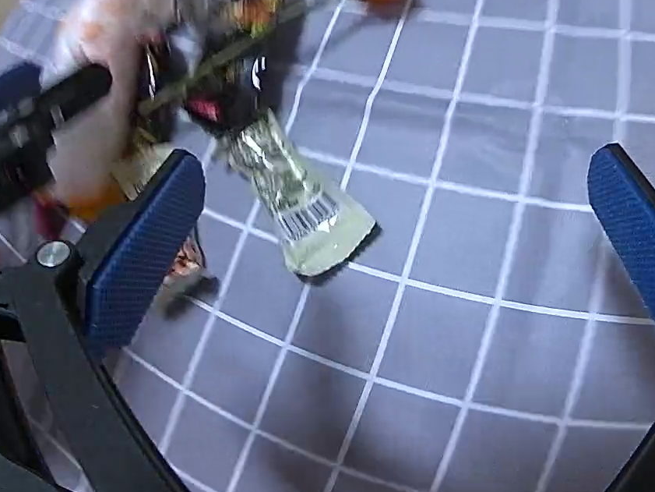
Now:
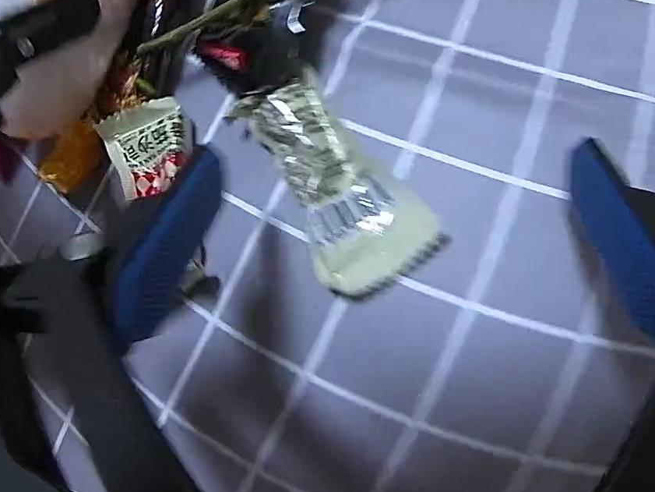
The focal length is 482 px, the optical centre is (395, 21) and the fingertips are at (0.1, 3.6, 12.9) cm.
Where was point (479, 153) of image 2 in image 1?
[404, 164]
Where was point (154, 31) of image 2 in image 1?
[151, 95]
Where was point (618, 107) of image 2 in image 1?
[516, 117]
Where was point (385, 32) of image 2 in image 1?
[325, 79]
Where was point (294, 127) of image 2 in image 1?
[261, 157]
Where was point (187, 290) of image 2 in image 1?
[188, 290]
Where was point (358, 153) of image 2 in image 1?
[311, 173]
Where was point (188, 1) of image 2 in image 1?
[174, 70]
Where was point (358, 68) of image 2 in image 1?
[308, 108]
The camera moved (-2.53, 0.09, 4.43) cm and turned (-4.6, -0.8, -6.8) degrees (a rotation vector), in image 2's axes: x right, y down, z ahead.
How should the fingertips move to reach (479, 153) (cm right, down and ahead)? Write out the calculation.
In image 1: (404, 164)
Lens distortion: small
Corrected for the turn = (404, 164) rotated by (4.6, 0.8, 6.8) degrees = (396, 123)
Shift in x = 396 - 479 = -83 px
Pixels from centre = 396 - 395 = 1 px
Depth = (focal length × move right - pixels from centre × move ahead) / shift = (482 × (-2.53) - 1 × 4.43) / (-83) = (-1219.46 - 4.43) / (-83) = -1223.89 / (-83) = 14.7 cm
Right of the camera ≈ 2.7 cm
Down from the camera ≈ 4.2 cm
From the fingertips = (right, down, depth) - fingertips = (2.7, 4.2, 14.7) - (0.1, 3.6, 12.9) = (2.6, 0.6, 1.8) cm
Between the fingers? no
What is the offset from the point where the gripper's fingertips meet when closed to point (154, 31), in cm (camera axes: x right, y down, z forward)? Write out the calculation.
In image 1: (151, 95)
Lens distortion: too large to triangulate
Estimated depth ≈ 16.0 cm
Right of the camera ≈ -8.8 cm
Down from the camera ≈ 0.4 cm
From the fingertips = (right, down, depth) - fingertips = (-8.8, 0.4, 16.0) - (0.1, 3.6, 12.9) = (-8.9, -3.2, 3.1) cm
Between the fingers? no
